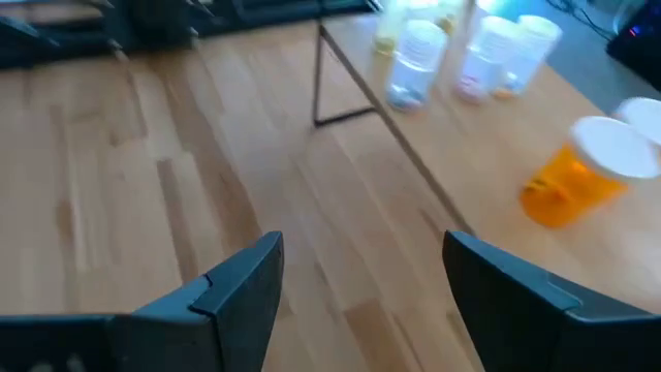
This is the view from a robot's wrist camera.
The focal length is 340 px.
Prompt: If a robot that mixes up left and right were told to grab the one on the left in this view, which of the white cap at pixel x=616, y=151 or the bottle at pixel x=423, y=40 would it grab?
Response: the white cap

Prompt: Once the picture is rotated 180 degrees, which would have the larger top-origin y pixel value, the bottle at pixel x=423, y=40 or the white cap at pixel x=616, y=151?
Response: the bottle

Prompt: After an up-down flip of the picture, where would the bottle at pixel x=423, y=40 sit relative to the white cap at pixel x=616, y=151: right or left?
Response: left

